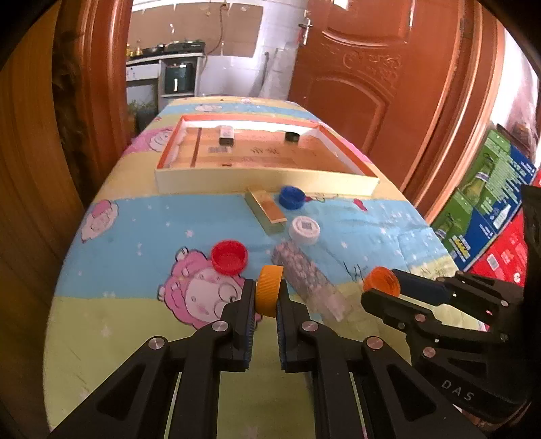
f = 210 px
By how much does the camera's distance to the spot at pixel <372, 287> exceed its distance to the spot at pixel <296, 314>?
about 4.7 centimetres
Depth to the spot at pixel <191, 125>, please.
about 36.5 centimetres
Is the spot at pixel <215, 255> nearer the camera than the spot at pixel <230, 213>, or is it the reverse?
the spot at pixel <215, 255>
